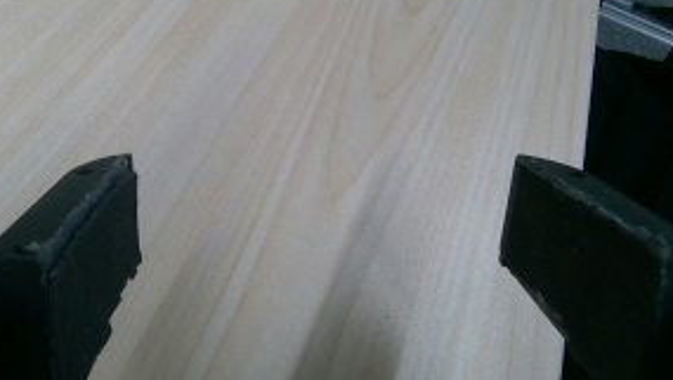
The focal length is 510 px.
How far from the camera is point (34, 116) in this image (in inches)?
5.20

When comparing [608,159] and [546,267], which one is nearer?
[546,267]

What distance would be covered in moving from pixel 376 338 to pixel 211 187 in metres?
0.058

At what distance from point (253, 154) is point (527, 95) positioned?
9.9 centimetres

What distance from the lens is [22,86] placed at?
13.5 centimetres

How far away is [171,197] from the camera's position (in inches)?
5.24

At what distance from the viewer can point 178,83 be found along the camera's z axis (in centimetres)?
14.8

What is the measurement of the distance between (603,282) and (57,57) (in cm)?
14.5

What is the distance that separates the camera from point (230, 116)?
0.486ft

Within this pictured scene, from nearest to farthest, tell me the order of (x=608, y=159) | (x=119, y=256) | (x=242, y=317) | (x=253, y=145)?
(x=119, y=256), (x=242, y=317), (x=253, y=145), (x=608, y=159)

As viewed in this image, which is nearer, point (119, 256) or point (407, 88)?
point (119, 256)

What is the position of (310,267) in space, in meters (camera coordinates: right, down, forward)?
(-0.007, 0.020, 0.135)

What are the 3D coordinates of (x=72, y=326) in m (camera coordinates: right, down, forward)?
(-0.036, 0.019, 0.067)

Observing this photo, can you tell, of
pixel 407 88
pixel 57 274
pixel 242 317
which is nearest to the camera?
pixel 57 274

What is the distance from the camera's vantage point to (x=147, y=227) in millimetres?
128

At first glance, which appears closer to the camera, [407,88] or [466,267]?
[466,267]

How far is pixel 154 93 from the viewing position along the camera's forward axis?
5.71 inches

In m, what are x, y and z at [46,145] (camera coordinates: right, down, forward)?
(-0.078, -0.012, 0.130)

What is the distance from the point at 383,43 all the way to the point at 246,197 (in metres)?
0.076

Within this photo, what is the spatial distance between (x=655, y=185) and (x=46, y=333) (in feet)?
0.974

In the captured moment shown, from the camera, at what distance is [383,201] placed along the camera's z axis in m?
0.150

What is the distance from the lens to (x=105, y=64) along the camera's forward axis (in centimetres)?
14.5

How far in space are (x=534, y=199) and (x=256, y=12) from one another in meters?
0.117
